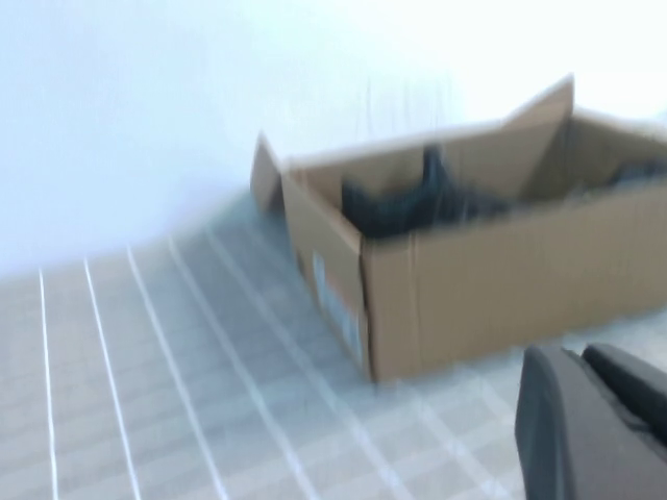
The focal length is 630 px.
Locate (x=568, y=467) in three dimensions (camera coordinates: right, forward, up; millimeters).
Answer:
(17, 45, -14)

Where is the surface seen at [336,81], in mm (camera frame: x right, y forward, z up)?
(7, 716, 206)

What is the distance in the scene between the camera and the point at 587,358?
0.101 metres

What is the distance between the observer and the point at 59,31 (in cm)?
60.4

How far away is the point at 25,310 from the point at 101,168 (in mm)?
169

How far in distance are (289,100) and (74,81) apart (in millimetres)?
220

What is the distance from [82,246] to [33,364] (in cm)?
21.1

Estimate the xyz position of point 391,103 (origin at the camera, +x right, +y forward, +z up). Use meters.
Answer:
(0.073, 0.750, 0.190)

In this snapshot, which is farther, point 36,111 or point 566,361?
point 36,111

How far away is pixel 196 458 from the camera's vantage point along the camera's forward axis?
39.4cm

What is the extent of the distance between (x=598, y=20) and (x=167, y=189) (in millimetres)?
572

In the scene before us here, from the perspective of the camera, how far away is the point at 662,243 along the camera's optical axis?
48.7 cm

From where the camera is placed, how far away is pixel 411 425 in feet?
1.313

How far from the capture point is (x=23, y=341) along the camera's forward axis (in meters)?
0.537

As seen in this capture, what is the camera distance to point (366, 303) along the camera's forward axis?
0.435m

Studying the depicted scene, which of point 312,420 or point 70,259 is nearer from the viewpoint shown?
point 312,420

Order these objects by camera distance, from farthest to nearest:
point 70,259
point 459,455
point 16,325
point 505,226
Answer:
point 70,259 → point 16,325 → point 505,226 → point 459,455

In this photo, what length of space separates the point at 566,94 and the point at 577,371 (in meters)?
0.663

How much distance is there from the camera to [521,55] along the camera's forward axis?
783mm

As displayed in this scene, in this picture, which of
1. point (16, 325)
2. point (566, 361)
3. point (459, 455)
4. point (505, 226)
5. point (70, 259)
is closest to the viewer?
point (566, 361)

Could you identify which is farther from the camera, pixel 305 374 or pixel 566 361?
pixel 305 374

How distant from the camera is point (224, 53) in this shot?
2.175 feet

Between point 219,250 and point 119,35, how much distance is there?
0.755 ft
